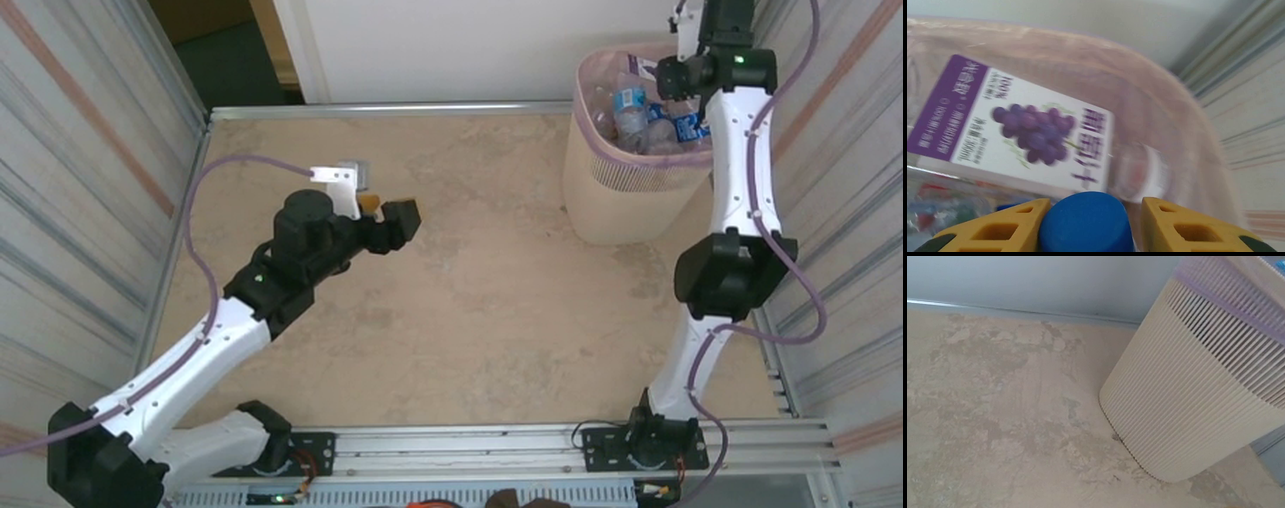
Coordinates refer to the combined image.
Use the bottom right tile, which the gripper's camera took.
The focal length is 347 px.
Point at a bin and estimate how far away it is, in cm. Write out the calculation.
Location: (1208, 401)
Endpoints: (1169, 279), (1273, 429)
Span in the image = sqrt((1273 - 1169)**2 + (429 - 279)**2) = 183 px
Actual span ~ 21.8 cm
Distance from the camera = focal length * actual span / span in the image = 347 * 21.8 / 183 = 41.3 cm
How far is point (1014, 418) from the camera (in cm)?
46.6
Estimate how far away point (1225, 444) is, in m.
0.44
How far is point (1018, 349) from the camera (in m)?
0.56
